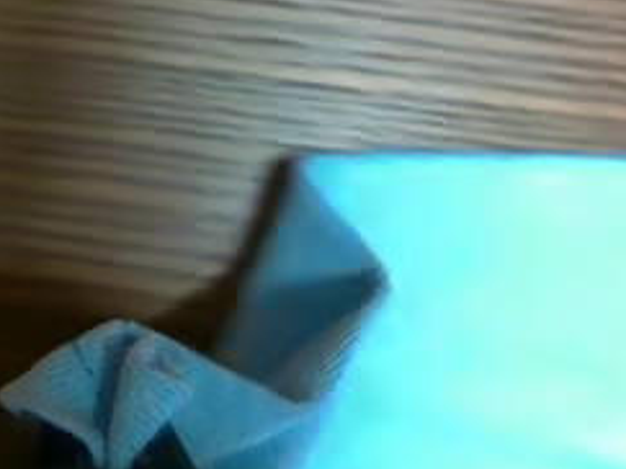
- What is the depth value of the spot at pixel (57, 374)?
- approximately 4 inches
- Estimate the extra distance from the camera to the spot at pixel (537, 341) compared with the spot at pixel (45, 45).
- approximately 1 inch
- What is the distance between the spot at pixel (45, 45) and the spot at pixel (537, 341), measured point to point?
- approximately 4 inches
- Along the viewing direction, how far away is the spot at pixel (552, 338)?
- approximately 6 inches
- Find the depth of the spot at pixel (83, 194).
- approximately 5 inches
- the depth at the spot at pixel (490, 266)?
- approximately 6 inches
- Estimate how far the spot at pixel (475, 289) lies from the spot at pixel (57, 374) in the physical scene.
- approximately 3 inches
